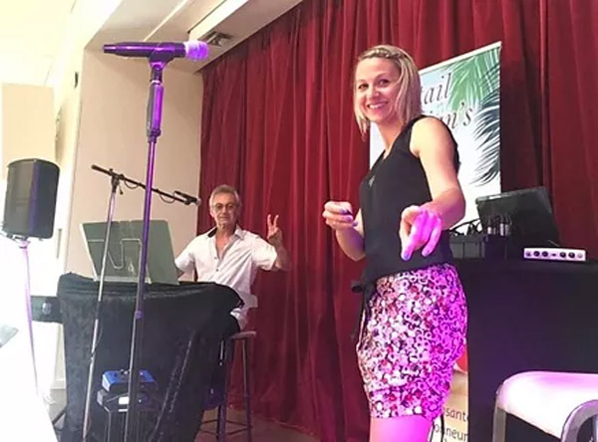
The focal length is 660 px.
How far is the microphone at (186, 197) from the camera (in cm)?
314.2
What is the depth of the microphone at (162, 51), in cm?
193.5
